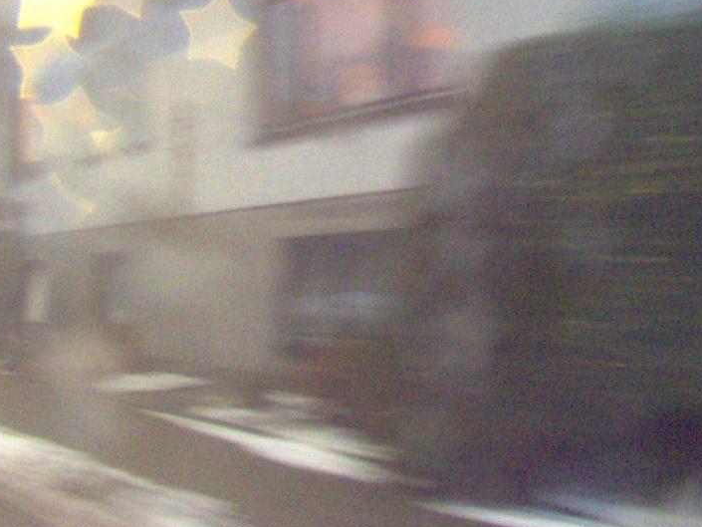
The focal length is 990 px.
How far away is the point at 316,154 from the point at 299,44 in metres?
1.10

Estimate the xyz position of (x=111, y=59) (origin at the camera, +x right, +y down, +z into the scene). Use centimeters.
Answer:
(-289, -245, 1275)

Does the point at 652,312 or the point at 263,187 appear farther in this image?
the point at 263,187

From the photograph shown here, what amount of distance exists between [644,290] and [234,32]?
262 inches

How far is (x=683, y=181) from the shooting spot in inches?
166

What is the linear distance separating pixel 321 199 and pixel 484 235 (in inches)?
154

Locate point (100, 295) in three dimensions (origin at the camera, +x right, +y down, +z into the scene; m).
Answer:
(-3.02, 0.37, 12.95)

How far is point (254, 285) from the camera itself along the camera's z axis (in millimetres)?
9927

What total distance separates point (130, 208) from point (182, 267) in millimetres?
1441

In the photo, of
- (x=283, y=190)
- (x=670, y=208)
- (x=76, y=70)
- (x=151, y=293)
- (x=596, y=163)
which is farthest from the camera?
(x=76, y=70)

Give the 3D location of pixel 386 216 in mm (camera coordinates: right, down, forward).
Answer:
(311, -376, 8159)

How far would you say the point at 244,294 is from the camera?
32.8 feet

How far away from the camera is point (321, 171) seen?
29.2 ft

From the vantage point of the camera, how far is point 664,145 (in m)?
4.28

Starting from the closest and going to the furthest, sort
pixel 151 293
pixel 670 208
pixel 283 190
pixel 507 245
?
pixel 670 208 < pixel 507 245 < pixel 283 190 < pixel 151 293

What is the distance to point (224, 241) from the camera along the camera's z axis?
34.0 feet

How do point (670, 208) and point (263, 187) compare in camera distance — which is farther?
point (263, 187)

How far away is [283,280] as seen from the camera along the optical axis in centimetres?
945

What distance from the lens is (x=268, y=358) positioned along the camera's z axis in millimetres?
9646

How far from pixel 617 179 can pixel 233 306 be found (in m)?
6.10

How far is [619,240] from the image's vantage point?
14.8 ft

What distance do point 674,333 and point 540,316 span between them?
2.76 feet
